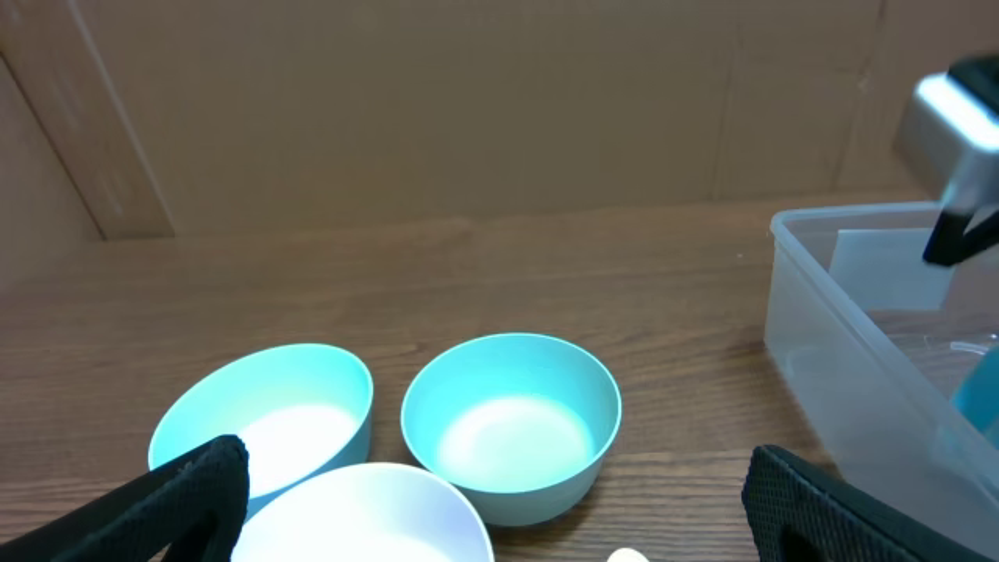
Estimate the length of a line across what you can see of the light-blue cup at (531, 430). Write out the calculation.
Real span ≈ 11.7 cm
Edge pixels: (444, 352), (591, 485)
Apparent span = sqrt((591 - 444)^2 + (485 - 352)^2) = 198 px
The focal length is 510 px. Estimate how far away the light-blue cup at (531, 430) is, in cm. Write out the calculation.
Depth = focal length * real span / apparent span = 510 * 11.7 / 198 = 30.1 cm
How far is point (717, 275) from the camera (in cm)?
46.1
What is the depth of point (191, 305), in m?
0.487
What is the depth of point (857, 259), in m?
0.338
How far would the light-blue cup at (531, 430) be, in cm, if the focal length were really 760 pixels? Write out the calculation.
Depth = focal length * real span / apparent span = 760 * 11.7 / 198 = 44.9 cm
